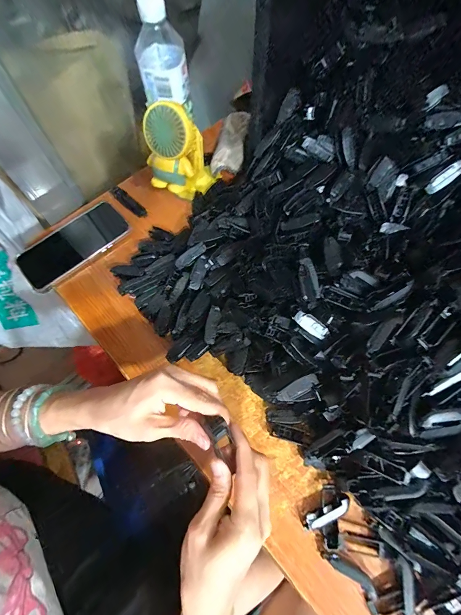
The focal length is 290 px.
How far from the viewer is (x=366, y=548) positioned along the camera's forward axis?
11.80 inches

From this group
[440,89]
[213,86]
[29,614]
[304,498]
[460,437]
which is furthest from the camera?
[213,86]

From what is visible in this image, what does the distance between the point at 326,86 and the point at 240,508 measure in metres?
0.496

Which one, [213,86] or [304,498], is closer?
[304,498]

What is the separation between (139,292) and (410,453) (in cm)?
37.2

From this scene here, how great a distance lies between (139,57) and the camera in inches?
16.53

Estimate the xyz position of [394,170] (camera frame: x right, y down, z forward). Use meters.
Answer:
(0.219, -0.182, 0.393)

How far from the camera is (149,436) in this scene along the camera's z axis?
0.253 metres

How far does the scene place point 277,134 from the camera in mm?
410

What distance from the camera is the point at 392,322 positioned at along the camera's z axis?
30.1cm

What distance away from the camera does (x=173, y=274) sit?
414 mm

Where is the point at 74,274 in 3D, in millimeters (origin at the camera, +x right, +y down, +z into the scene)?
(-233, -50, 442)

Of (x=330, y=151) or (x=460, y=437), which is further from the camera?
(x=330, y=151)

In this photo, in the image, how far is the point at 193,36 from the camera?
3.140 feet

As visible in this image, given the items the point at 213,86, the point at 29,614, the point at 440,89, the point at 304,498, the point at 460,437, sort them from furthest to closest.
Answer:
1. the point at 213,86
2. the point at 440,89
3. the point at 304,498
4. the point at 460,437
5. the point at 29,614

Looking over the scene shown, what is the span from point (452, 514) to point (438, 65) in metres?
0.499

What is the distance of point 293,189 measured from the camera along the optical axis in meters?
0.393

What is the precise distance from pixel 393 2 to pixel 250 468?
546mm

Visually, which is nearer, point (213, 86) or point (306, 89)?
point (306, 89)

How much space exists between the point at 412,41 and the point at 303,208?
24.9cm

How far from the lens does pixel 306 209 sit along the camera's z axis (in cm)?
37.7

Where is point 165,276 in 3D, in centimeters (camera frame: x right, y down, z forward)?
(-9.2, -4.4, 42.0)

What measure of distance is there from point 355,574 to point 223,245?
15.00 inches
